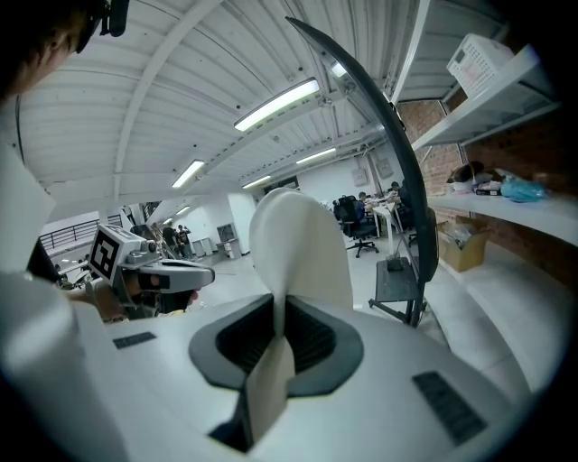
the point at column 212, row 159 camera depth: 2792mm.
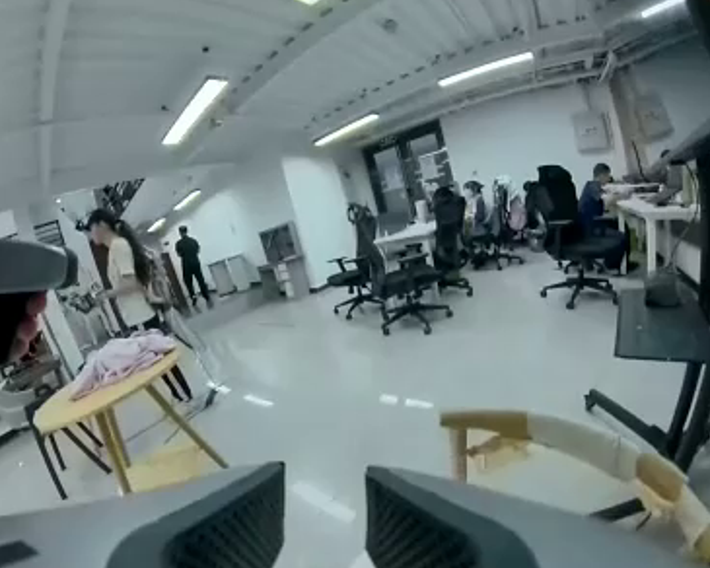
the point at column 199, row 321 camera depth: 4158mm.
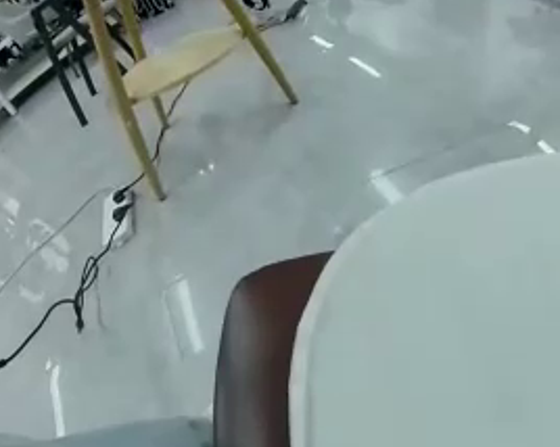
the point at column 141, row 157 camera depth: 936mm.
